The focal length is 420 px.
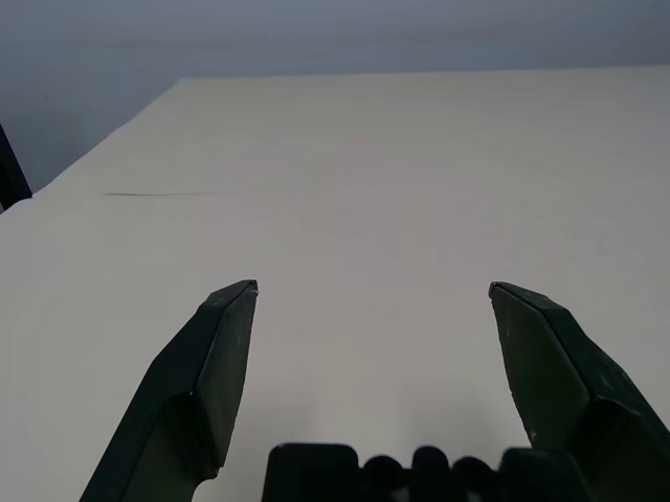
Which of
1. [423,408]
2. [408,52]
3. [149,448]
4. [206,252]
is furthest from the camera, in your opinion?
[408,52]

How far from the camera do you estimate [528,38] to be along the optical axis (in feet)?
2.47

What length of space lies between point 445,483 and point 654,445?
0.112 feet

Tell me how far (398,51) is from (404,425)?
75.2 cm

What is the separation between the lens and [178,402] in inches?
2.89

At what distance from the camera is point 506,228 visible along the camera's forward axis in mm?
313

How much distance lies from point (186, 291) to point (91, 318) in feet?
0.18

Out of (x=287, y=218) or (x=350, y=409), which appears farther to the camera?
(x=287, y=218)

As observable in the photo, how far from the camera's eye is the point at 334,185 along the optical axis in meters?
0.38

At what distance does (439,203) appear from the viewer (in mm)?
348

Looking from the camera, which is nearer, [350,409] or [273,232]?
[350,409]

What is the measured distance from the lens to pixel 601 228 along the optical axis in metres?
0.31

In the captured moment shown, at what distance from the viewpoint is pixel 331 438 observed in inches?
6.70

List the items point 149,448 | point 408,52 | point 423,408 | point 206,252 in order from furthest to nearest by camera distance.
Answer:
1. point 408,52
2. point 206,252
3. point 423,408
4. point 149,448

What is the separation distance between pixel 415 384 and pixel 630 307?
0.475ft

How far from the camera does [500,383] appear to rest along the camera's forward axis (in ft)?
0.63

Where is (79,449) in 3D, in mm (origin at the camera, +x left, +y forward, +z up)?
(105, 164, -78)

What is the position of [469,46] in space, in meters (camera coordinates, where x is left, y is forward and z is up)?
(-0.248, 0.756, 0.395)

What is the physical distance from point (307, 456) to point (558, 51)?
92.5cm

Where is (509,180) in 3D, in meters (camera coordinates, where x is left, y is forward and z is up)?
(-0.163, 0.386, 0.073)

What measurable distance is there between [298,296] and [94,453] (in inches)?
4.96

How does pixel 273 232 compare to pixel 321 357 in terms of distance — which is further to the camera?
pixel 273 232

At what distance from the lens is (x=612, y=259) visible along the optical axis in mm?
278
